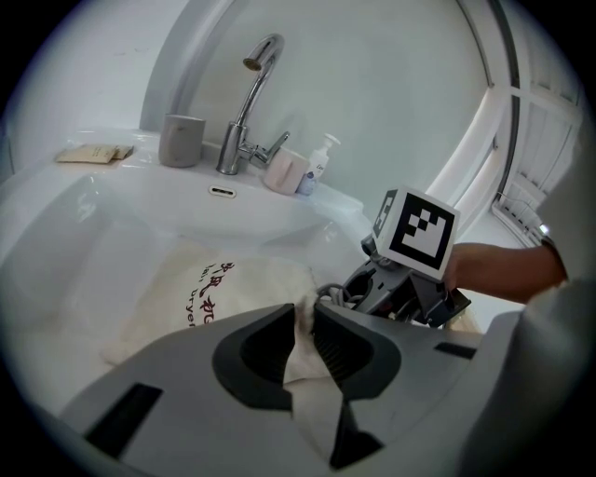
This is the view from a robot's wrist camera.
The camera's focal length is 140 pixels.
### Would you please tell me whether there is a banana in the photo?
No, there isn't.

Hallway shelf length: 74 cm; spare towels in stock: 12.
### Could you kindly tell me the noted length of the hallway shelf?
74 cm

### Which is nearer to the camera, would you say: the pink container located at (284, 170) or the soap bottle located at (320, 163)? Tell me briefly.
The pink container is in front.

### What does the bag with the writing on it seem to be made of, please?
It seems to be made of pale cloth.

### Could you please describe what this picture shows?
A wide-angle view from a gripper shows it pinching the fabric of a pale bag with dark red writing at a white washbasin, with a few toiletries along the rim and a person's arm near a black-and-white patterned marker on the right.

